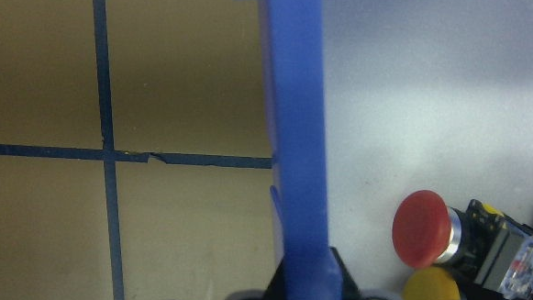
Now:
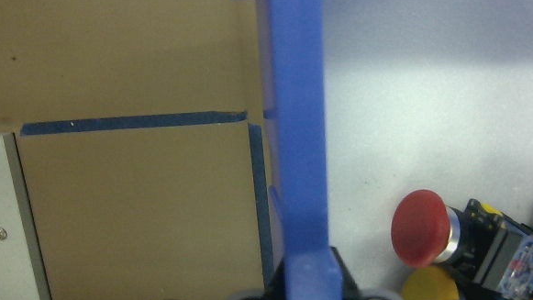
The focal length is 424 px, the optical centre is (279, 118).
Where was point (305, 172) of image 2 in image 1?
moved
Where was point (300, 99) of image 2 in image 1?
moved
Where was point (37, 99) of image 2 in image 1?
out of view
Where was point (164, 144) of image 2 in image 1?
out of view
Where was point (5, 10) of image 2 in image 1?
out of view
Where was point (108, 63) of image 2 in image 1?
out of view
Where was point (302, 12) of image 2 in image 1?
moved
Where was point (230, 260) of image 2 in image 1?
[62, 18]
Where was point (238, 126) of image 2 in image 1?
out of view
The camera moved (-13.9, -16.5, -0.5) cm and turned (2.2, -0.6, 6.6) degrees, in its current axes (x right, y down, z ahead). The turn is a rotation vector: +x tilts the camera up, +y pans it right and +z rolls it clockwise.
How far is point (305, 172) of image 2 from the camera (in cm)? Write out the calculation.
In image 1: it moved, so can't triangulate
Depth ≈ 9.8 cm
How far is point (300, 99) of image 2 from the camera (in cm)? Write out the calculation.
In image 1: it moved, so can't triangulate
Depth ≈ 9.2 cm
